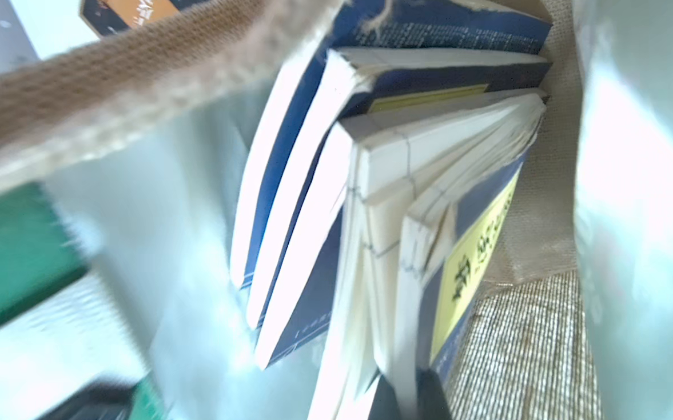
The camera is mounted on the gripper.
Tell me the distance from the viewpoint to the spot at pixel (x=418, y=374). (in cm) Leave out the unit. 8.7
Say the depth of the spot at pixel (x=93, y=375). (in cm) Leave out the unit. 12.1
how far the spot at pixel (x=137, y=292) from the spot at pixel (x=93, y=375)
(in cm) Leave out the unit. 2.1
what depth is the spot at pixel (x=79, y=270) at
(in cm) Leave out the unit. 10.8
